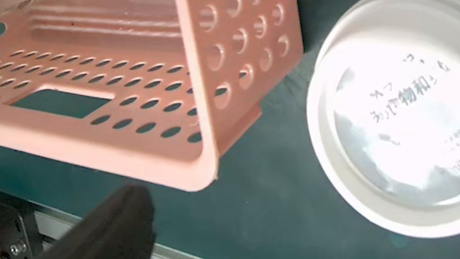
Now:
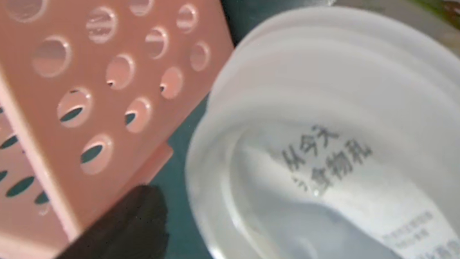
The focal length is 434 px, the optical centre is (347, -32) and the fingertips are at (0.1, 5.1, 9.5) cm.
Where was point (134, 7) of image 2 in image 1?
out of view
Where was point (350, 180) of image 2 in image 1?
[414, 106]
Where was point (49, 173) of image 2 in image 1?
[204, 94]
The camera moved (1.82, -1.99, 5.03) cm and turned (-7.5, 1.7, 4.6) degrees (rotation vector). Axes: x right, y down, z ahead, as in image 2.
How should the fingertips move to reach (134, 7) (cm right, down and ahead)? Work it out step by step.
Same point in image 1: out of view, so can't triangulate
Estimated depth ≈ 13.2 cm
Right of the camera = (x - centre x) · depth / focal length = (134 - 347) · 13.2 / 434 = -6.5 cm
Down from the camera = (y - centre y) · depth / focal length = (7 - (-32)) · 13.2 / 434 = 1.2 cm
Offset = (right, down, depth) - fingertips = (-6.5, 1.2, 13.2) - (0.1, 5.1, 9.5) = (-6.6, -3.9, 3.7) cm
Between the fingers? no
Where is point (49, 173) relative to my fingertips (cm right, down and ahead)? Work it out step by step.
Same point in image 1: (204, 94)
Lens distortion: small
Without the rotation = (204, 94) rotated by (7.5, -1.7, -4.6) degrees = (202, 47)
Disparity in x = 202 - 49 = 153 px
Pixels from centre = 202 - 347 = -145 px
Depth = (focal length · move right - pixels from centre · move ahead) / disparity = (434 · 1.82 - (-145) · 5.03) / 153 = (789.88 - (-729.35)) / 153 = 1519.23 / 153 = 9.9 cm
Right of the camera ≈ -6.9 cm
Down from the camera ≈ 4.4 cm
Offset = (right, down, depth) - fingertips = (-6.9, 4.4, 9.9) - (0.1, 5.1, 9.5) = (-7.0, -0.7, 0.4) cm
Between the fingers? no
